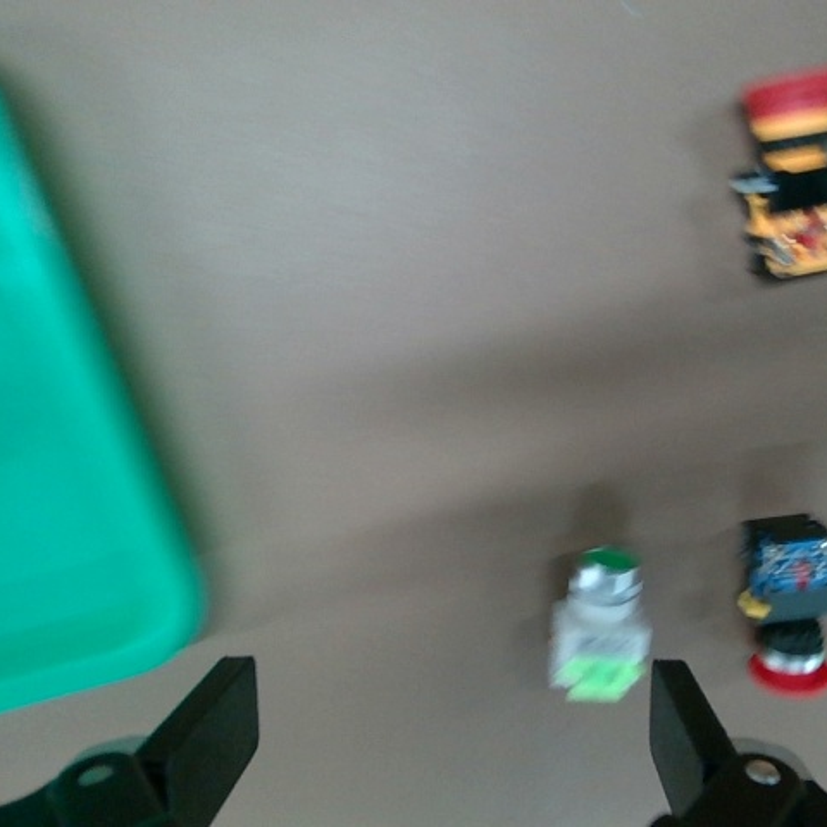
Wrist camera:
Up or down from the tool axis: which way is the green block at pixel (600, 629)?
down

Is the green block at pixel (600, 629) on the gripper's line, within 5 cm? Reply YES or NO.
NO

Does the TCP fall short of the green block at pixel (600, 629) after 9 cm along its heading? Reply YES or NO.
YES

